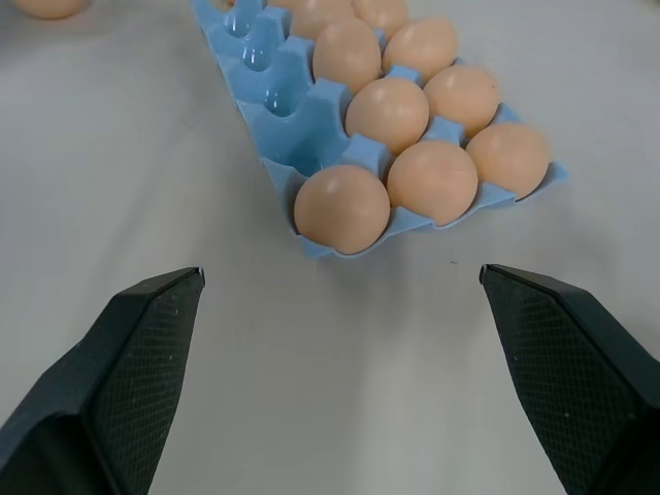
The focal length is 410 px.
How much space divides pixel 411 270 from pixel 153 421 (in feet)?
0.49

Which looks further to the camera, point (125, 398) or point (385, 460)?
point (385, 460)

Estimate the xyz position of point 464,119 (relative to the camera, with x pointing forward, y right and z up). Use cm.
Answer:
(22.8, 7.9, 7.1)

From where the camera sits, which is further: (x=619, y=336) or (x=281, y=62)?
(x=281, y=62)

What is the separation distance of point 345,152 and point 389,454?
0.14 m

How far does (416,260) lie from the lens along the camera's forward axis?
0.20 meters

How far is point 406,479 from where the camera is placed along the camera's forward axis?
147mm

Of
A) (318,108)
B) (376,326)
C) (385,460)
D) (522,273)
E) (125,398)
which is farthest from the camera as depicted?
(318,108)

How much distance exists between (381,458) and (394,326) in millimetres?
55

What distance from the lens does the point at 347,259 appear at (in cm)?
20.2

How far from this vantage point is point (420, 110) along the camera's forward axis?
0.21 m

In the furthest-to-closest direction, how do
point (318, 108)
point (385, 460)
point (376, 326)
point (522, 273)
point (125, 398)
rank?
1. point (318, 108)
2. point (376, 326)
3. point (385, 460)
4. point (522, 273)
5. point (125, 398)

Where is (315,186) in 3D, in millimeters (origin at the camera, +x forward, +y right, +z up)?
(190, -4, 28)

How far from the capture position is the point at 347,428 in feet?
0.52

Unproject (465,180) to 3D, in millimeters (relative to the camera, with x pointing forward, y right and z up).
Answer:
(188, 65, 30)

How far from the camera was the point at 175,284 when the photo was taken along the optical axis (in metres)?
0.09

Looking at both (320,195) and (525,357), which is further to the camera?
(320,195)

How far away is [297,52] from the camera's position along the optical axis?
0.830 feet

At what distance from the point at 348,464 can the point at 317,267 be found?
8.7cm

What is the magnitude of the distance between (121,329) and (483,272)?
3.29 inches

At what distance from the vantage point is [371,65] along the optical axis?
245mm

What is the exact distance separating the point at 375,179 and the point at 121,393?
0.494 ft

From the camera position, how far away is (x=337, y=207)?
18.3 centimetres
